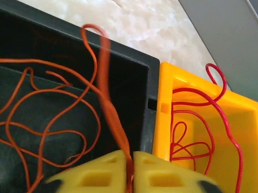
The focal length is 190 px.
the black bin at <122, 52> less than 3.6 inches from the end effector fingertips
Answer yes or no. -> yes
